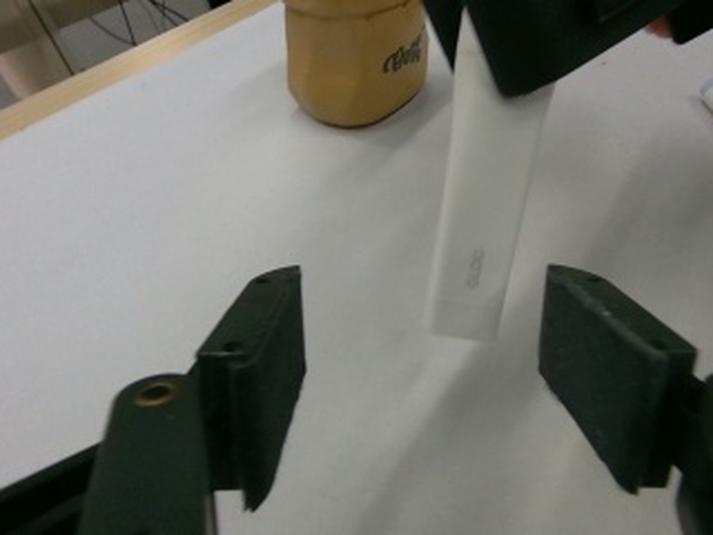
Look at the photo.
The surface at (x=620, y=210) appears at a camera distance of 20.8 cm.
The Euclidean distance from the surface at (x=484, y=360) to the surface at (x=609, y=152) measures 14.0 cm.
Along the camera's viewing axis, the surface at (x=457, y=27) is 12.0 cm out.
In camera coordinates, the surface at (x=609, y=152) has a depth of 23.6 cm.
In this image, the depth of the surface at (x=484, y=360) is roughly 16.8 cm.
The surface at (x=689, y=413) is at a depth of 6.6 cm.
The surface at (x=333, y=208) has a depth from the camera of 23.3 cm.
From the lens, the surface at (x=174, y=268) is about 21.9 cm away.
